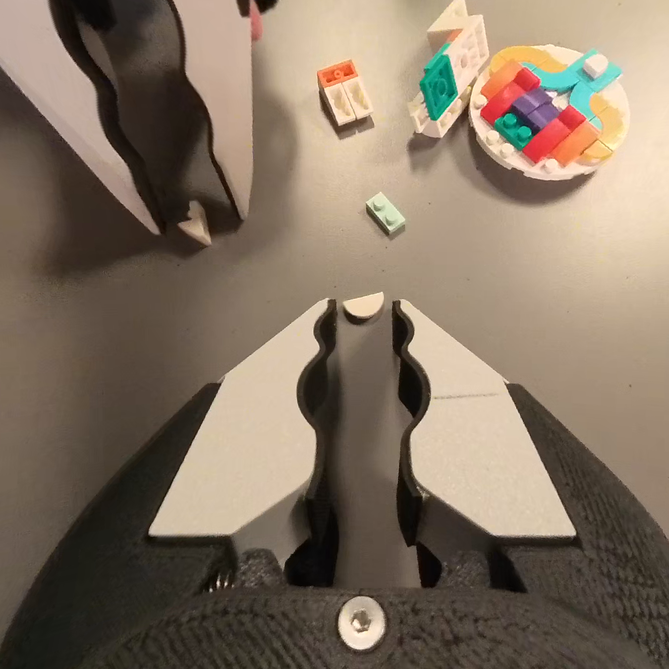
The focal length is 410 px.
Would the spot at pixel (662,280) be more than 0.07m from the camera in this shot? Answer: yes
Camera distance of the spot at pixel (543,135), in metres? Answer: about 0.151m
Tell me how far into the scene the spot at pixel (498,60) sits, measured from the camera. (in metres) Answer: about 0.166m
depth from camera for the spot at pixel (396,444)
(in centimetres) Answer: about 14.2cm
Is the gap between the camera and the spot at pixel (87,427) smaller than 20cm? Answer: yes
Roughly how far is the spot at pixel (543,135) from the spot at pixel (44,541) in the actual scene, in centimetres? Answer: about 23.0cm
